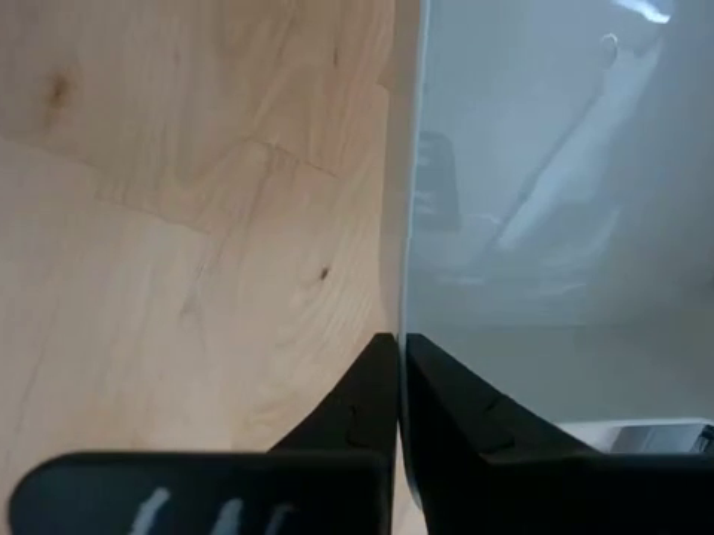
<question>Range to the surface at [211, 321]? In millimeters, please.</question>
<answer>216</answer>
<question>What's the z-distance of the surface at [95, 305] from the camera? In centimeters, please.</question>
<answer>19</answer>
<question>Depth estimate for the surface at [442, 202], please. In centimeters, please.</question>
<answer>16</answer>
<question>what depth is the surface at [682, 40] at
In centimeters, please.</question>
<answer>15</answer>
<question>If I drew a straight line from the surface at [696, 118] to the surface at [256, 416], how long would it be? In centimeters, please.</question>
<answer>22</answer>
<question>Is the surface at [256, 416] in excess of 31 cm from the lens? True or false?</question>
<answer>False.</answer>
